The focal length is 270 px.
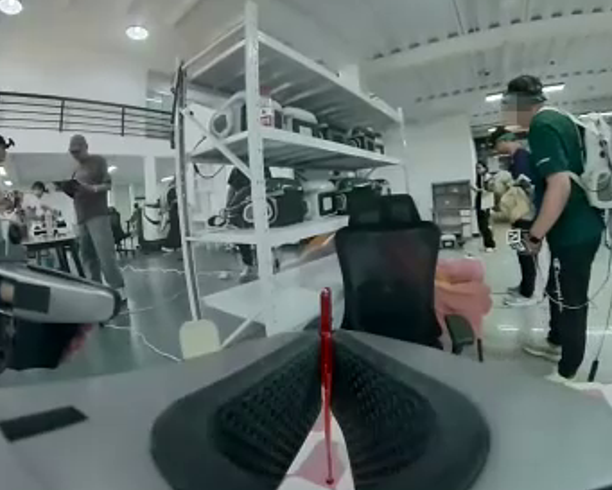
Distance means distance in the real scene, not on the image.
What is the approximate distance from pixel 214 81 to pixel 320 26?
174.8 centimetres

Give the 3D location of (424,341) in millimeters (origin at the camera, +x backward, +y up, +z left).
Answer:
(-1232, -483, -560)

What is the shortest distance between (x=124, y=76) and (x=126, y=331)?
678.1cm

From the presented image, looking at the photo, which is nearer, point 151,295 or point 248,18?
point 248,18

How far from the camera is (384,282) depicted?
4.228ft

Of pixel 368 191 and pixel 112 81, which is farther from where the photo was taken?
pixel 112 81

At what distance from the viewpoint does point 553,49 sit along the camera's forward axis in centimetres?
212.3

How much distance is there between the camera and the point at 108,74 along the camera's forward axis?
16.480ft

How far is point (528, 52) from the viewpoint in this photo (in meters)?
2.342

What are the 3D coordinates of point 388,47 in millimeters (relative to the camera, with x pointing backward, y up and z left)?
(-2657, 2380, -992)

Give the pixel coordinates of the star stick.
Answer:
[327, 392]

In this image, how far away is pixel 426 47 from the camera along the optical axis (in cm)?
253.4

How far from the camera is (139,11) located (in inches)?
146.50

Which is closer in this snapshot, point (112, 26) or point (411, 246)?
point (411, 246)

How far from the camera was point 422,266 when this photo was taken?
1223 mm

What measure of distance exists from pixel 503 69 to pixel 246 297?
456.6 centimetres

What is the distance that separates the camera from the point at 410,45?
2601mm

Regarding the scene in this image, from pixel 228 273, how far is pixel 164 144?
5.124 m
